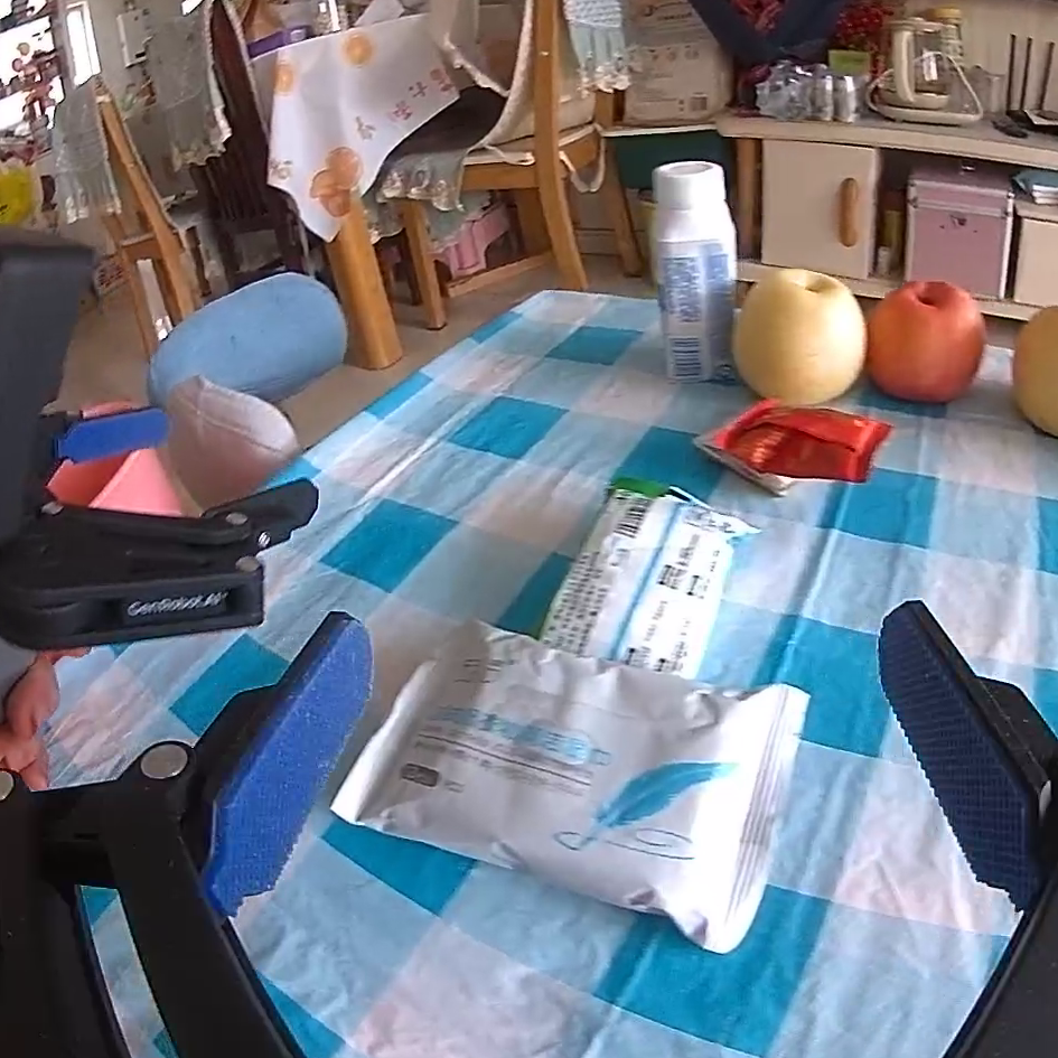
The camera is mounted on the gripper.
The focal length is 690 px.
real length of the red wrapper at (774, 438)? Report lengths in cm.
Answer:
Somewhere around 7.9 cm.
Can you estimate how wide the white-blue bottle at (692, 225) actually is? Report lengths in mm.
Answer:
Looks like 48 mm.
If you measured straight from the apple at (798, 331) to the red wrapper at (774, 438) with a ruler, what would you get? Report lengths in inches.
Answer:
That's roughly 2.8 in.
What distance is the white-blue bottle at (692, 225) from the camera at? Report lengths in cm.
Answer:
It's 38.4 cm away.
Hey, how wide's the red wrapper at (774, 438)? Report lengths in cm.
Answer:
The red wrapper at (774, 438): about 3.4 cm.
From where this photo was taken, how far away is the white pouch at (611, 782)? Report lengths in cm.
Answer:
It's about 19.5 cm away.
